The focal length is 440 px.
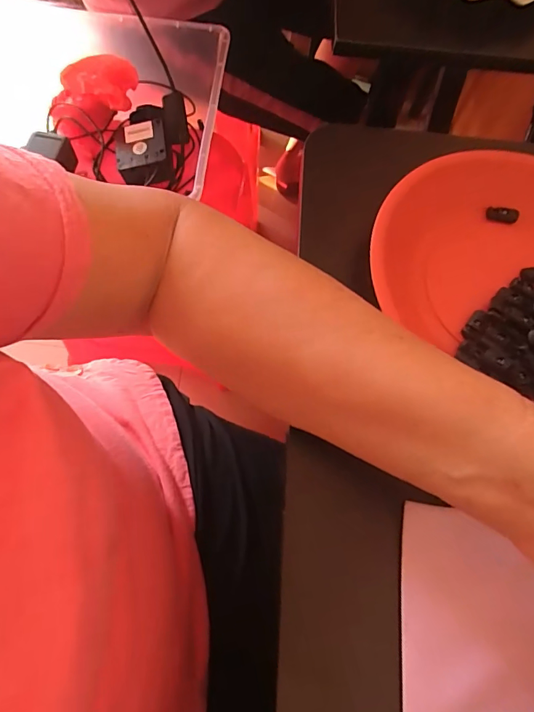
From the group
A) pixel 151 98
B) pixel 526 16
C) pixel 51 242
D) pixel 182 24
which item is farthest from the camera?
pixel 151 98

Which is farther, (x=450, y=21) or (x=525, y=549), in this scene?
(x=450, y=21)

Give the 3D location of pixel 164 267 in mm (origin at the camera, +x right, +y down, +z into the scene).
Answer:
(-58, -51, 243)

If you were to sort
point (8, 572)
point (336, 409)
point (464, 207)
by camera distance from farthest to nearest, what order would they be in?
point (464, 207) > point (336, 409) > point (8, 572)

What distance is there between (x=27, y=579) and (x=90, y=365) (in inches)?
11.03

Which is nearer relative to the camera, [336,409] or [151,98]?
[336,409]

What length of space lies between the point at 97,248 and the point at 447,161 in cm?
24.6

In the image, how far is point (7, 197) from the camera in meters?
0.169

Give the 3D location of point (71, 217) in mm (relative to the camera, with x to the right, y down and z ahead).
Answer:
(-89, -64, 192)

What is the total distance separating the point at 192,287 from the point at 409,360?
4.61 inches

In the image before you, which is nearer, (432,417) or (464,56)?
(432,417)

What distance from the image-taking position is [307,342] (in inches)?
8.42

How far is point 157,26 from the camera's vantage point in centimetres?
57.0

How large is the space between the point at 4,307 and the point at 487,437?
0.659 ft

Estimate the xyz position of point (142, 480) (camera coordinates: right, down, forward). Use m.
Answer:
(-0.084, 0.082, 0.305)

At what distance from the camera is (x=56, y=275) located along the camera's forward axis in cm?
19.3

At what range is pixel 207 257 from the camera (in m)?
0.237

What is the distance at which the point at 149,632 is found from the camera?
267 mm

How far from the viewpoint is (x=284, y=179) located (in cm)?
119.1

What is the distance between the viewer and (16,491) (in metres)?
0.169

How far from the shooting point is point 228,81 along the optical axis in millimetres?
663

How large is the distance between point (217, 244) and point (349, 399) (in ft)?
0.360

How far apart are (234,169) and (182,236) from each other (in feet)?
1.704
